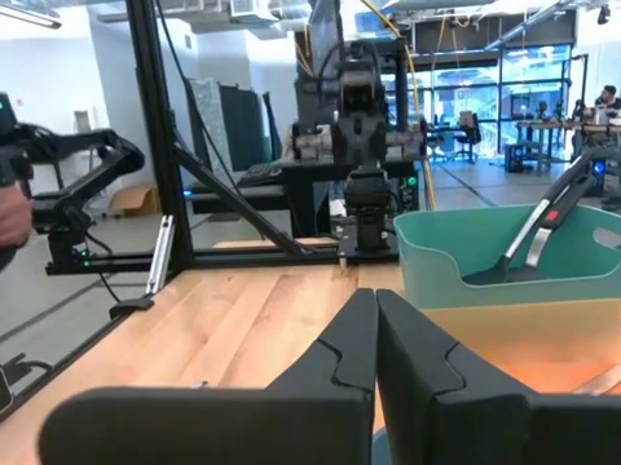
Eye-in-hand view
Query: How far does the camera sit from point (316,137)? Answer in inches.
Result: About 23 inches.
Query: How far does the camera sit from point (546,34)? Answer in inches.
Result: About 194 inches.
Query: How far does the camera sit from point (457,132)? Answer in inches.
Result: About 204 inches.
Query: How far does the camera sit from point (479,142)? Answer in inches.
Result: About 205 inches.
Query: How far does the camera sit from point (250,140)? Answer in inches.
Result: About 228 inches.
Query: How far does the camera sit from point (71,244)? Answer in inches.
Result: About 34 inches.
